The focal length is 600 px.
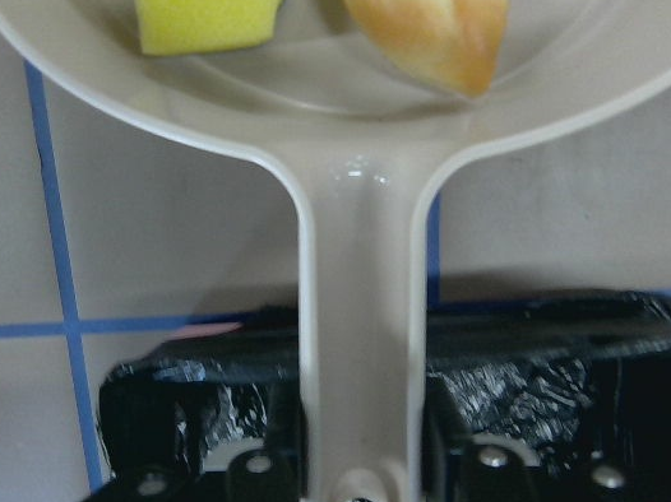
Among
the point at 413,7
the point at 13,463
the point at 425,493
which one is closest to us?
the point at 425,493

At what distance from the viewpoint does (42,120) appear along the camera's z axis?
343 millimetres

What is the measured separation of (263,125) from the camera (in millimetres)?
173

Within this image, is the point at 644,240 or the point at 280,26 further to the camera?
the point at 644,240

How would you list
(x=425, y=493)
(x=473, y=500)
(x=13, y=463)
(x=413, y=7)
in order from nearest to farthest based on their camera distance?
(x=473, y=500)
(x=425, y=493)
(x=413, y=7)
(x=13, y=463)

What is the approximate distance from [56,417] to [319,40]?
0.309 metres

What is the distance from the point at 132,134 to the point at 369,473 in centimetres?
26.3

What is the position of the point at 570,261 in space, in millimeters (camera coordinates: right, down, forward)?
(140, 7, 360)

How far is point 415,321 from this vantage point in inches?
5.73

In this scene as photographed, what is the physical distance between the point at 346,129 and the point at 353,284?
0.160ft

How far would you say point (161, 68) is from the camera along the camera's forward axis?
0.186 m

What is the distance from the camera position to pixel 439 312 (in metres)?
0.362

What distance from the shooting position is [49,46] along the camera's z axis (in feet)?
0.504

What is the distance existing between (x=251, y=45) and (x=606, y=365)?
0.937 ft

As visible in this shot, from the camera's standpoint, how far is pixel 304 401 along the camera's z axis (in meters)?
0.146

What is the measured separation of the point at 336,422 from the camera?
0.488 ft

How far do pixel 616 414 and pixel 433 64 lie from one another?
276 mm

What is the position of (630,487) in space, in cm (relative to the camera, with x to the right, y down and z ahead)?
(5.0, 4.0, 10.1)

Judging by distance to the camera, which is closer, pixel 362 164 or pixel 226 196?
pixel 362 164

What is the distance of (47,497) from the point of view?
15.20 inches

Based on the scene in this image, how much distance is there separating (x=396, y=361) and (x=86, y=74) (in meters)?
0.109

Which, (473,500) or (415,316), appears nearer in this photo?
(473,500)

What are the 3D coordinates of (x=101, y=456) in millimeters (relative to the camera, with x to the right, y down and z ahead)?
(-154, 136, 385)
